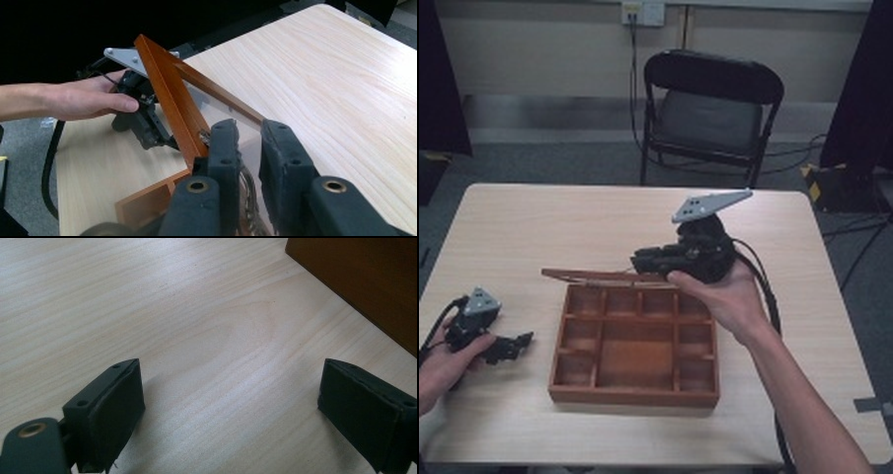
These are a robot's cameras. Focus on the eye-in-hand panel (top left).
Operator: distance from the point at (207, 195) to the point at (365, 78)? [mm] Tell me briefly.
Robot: Straight line: 440 millimetres.
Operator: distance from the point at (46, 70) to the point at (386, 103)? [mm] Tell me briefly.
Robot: Straight line: 950 millimetres.
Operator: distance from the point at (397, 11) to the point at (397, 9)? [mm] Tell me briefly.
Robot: Straight line: 32 millimetres.
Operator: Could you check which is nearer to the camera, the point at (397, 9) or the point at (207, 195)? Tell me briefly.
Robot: Closer: the point at (207, 195)
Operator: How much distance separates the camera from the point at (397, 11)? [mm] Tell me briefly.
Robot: It's about 1611 millimetres away.
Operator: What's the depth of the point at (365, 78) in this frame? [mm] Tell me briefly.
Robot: 421 millimetres or so.
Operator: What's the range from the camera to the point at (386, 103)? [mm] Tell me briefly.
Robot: Somewhere near 380 millimetres.
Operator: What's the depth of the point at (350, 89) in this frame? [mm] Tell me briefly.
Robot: Close to 413 millimetres.
